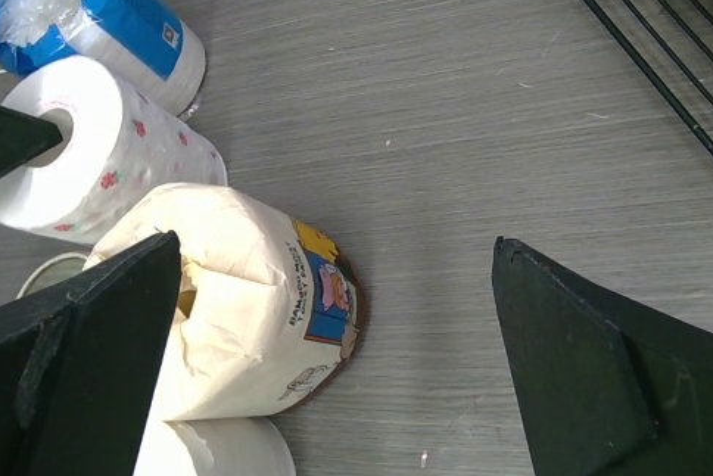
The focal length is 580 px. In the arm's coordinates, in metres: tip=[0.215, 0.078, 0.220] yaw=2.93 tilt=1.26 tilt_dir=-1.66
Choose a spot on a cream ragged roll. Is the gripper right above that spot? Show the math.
Cream ragged roll: pixel (270, 308)
Where the gripper would land: (465, 333)
Gap right in the picture ~ -0.068 m
Gap up in the picture ~ 0.002 m
Picture right, in the arm's axes = (cos(yaw), sin(yaw)) = (cos(2.93), sin(2.93)) = (-0.978, 0.210)
Picture up, in the arm's axes = (-sin(yaw), cos(yaw)) = (-0.210, -0.978)
Move = gap right * picture right + gap up * picture up = -0.068 * (-0.978, 0.210) + 0.002 * (-0.210, -0.978) = (0.066, -0.016) m
Target = tip + move = (0.215, 0.078) + (0.066, -0.016) = (0.281, 0.062) m
Distance to move = sqrt(0.066**2 + (-0.016)**2) = 0.068 m
Lined up (within 0.02 m)? 0.068 >= 0.02, so no
